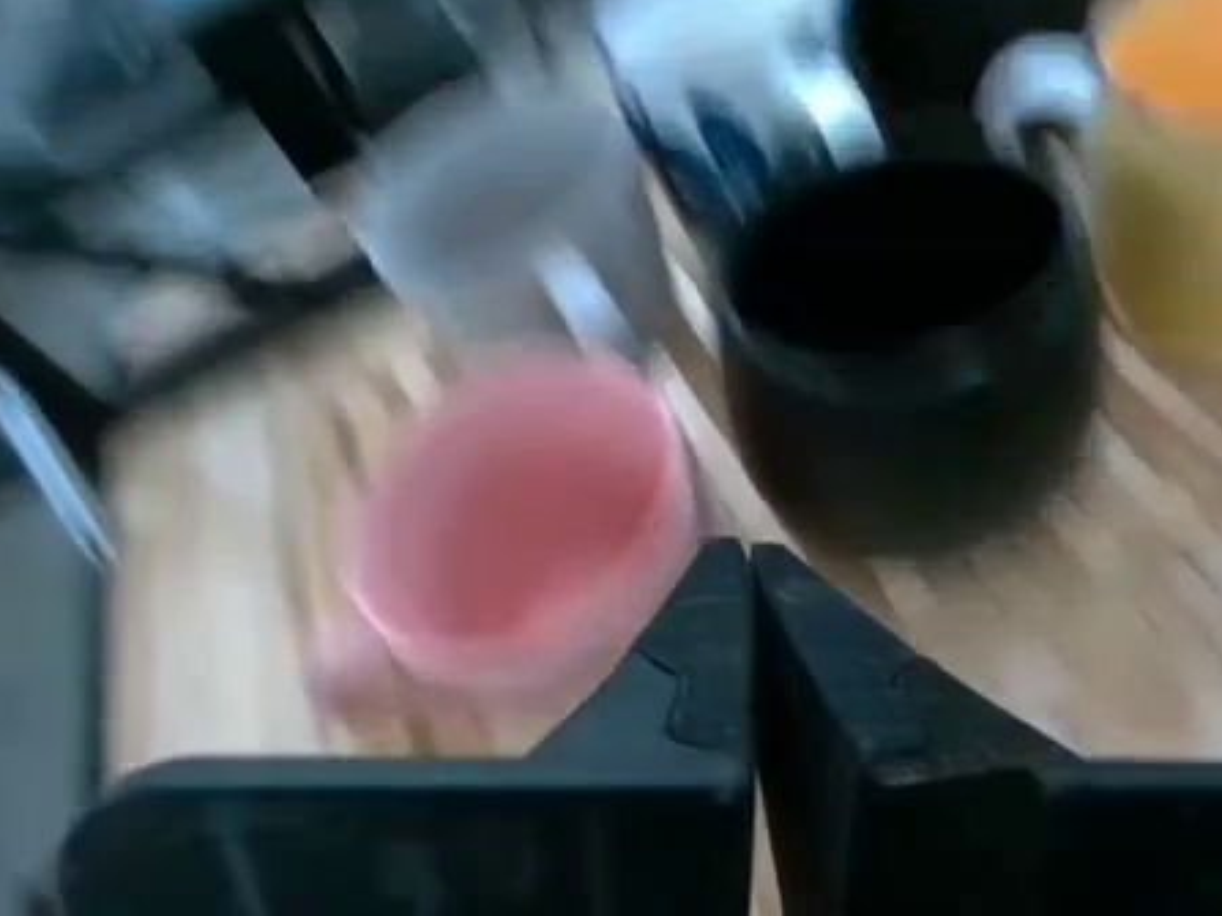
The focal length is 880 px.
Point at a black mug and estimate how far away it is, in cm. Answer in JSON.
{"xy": [911, 291], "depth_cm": 27.1}
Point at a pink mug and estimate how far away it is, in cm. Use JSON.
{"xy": [528, 509], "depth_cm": 25.6}
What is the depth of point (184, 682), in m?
0.53
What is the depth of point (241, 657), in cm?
52.7
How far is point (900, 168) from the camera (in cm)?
24.3
